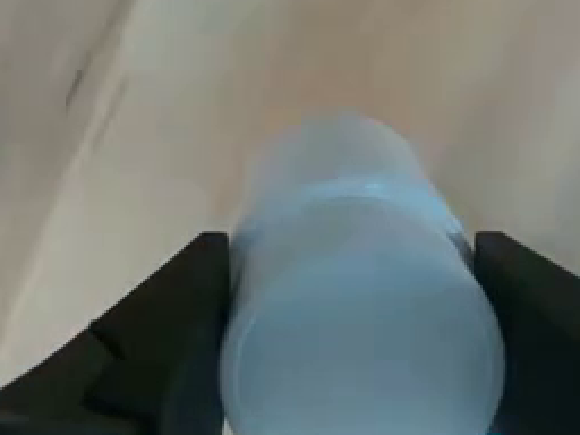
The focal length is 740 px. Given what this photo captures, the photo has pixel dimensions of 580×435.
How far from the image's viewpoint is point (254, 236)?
99 mm

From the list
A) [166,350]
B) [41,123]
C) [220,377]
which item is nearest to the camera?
[166,350]

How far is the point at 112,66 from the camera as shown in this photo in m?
0.213

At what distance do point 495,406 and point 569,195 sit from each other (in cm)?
15.9

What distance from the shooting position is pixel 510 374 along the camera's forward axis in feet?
0.302

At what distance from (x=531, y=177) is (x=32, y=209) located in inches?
6.04

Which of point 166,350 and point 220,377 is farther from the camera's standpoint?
point 220,377

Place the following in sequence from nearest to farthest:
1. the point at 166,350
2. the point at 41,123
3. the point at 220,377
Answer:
the point at 166,350 → the point at 220,377 → the point at 41,123

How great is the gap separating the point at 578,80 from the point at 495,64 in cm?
2.7

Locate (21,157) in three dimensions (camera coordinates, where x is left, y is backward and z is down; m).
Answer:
(0.079, -0.217, -0.018)

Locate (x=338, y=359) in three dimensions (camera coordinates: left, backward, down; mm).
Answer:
(-6, -88, 16)

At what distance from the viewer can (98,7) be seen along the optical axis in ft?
0.685

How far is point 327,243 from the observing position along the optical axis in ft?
0.285

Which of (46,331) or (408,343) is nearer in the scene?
(408,343)

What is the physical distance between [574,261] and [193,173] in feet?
0.409

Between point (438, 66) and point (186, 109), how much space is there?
7.7 centimetres

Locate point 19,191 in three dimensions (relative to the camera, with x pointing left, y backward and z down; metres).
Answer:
(0.080, -0.220, -0.008)

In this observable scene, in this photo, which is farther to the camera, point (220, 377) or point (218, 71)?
point (218, 71)

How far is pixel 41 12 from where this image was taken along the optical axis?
208mm

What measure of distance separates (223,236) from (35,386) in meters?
0.044

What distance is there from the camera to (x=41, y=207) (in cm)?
22.1

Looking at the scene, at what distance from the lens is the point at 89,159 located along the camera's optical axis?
21.9 centimetres

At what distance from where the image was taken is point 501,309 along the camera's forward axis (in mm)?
92
